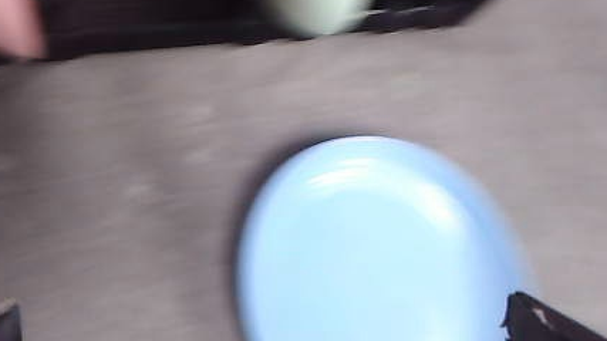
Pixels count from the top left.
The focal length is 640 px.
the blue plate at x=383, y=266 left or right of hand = right
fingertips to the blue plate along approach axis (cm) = 26.3
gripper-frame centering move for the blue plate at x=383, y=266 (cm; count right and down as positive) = (7.5, 14.0)
